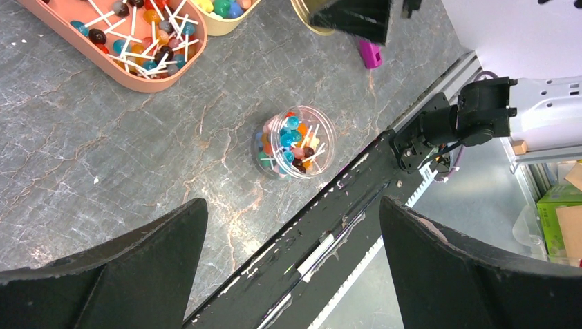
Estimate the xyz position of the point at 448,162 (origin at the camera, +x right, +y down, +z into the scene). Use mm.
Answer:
(301, -5, 564)

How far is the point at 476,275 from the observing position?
0.07m

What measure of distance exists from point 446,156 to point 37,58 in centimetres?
61.1

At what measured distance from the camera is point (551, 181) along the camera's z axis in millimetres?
824

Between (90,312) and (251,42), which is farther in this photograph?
(251,42)

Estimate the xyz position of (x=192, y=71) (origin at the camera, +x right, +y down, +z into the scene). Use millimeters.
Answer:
(-110, -104, 334)

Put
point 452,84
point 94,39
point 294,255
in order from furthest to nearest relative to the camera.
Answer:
point 452,84 → point 294,255 → point 94,39

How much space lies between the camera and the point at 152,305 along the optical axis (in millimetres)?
93

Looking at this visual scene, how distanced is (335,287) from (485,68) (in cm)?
63.8

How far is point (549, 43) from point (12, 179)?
2.830ft

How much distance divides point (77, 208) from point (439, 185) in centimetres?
54.8

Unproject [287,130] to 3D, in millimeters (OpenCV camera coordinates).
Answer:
(-4, -39, 342)

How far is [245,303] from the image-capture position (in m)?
0.33

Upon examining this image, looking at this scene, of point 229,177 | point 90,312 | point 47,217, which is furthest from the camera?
point 229,177

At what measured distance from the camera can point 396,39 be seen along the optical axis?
1.765 ft

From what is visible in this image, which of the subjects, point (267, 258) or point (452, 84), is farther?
point (452, 84)

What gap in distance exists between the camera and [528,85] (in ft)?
1.28

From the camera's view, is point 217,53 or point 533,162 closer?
point 217,53

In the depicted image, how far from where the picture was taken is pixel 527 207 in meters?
0.72

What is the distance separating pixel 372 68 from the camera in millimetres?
475

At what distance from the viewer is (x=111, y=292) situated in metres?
0.07

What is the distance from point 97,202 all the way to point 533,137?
887mm

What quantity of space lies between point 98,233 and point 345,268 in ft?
0.98
